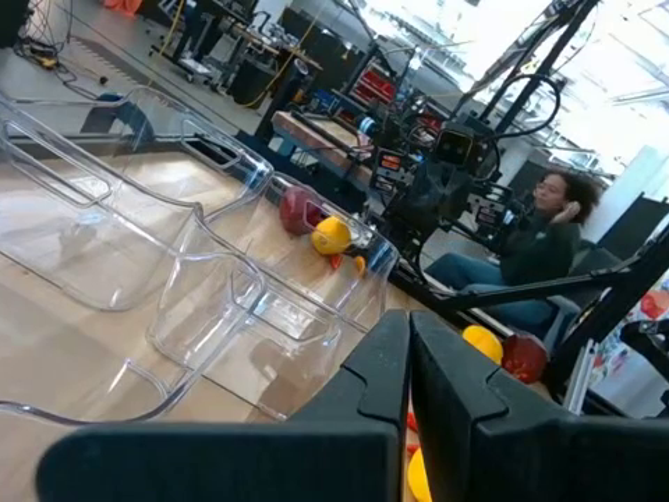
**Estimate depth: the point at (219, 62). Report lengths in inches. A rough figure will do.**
213 inches

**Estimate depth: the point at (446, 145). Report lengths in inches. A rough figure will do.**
23 inches

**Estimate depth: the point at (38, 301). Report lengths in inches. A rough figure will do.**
13 inches

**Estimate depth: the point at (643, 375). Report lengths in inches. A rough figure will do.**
106 inches

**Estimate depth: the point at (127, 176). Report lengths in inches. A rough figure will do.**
22 inches

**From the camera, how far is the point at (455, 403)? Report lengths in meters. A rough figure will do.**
0.07 meters

